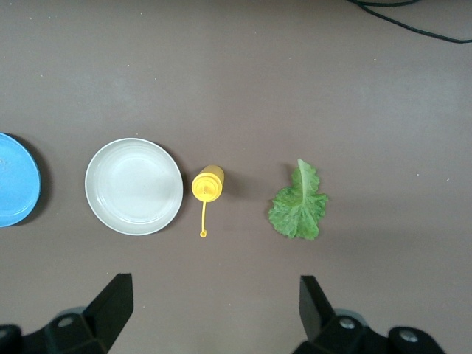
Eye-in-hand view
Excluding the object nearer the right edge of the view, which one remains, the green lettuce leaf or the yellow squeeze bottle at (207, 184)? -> The yellow squeeze bottle
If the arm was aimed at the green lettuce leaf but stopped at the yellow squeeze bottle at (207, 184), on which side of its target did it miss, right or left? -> Left
